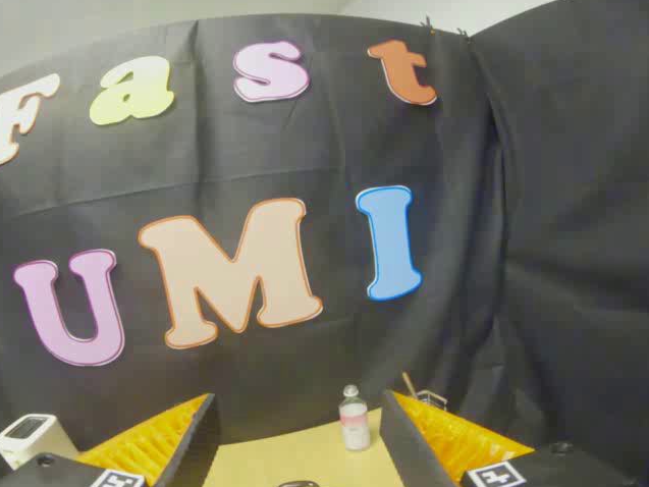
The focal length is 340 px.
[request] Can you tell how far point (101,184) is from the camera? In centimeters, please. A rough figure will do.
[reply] 62 centimeters
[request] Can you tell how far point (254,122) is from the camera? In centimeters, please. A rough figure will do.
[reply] 75 centimeters
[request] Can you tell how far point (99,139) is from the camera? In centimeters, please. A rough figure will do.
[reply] 62 centimeters
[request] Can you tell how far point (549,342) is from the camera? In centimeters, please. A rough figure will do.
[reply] 74 centimeters
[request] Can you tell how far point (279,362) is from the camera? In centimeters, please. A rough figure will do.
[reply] 73 centimeters
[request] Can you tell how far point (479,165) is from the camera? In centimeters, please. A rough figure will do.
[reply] 88 centimeters
